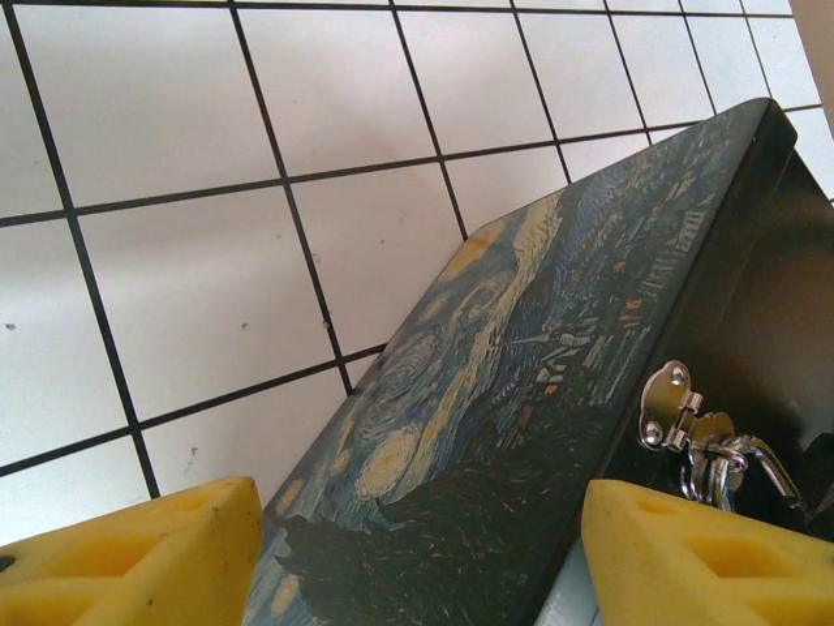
the metal latch approach depth from the jaw tips (inches) = 0.9
sideways offset of the metal latch from fingertips (inches; count right as positive) = +2.7
